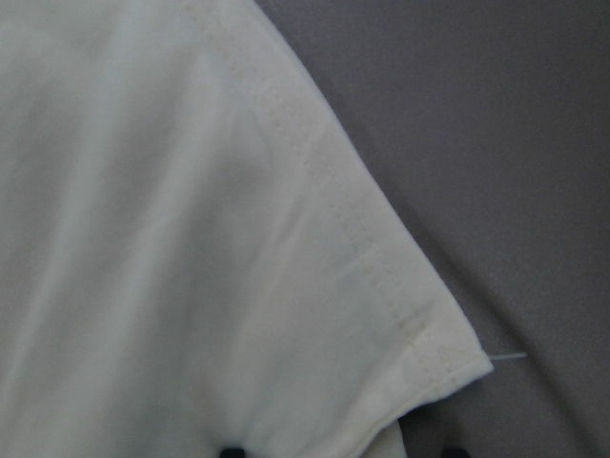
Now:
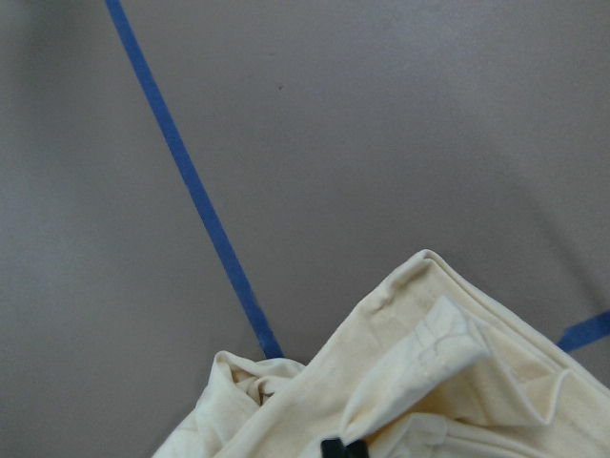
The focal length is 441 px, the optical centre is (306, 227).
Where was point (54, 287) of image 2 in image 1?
out of view
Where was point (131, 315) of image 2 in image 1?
out of view
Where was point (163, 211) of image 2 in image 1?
out of view
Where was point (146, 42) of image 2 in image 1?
out of view
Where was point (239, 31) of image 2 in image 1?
out of view
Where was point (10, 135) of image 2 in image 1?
out of view
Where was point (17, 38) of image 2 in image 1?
out of view
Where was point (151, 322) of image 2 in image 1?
out of view
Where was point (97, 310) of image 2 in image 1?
out of view
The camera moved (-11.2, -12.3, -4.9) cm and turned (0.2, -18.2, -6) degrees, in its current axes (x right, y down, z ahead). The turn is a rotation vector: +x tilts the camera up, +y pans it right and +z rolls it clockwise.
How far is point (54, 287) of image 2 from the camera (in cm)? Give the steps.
Same point in image 1: out of view, so can't triangulate
Estimated depth ≈ 29.3 cm
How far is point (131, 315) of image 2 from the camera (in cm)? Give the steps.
Same point in image 1: out of view, so can't triangulate
Estimated depth ≈ 27.3 cm
